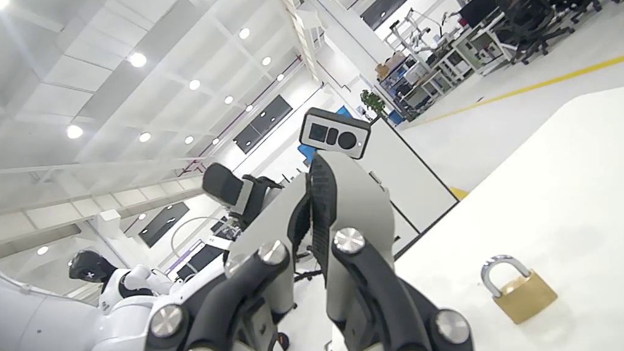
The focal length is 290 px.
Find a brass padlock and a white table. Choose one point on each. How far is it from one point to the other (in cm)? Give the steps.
Brass padlock: at (520, 294), depth ≈ 25.0 cm
White table: at (576, 157), depth ≈ 36.5 cm
Difference in the image plane ≈ 20.8 cm
Depth difference = 36.5 − 25.0 = 11.5 cm
Distance = √(difference in the image plane² + depth difference²) = √(20.8² + 11.5²) = 23.8 cm
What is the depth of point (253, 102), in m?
6.393
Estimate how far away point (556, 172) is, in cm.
37.6
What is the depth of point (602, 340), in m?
0.189
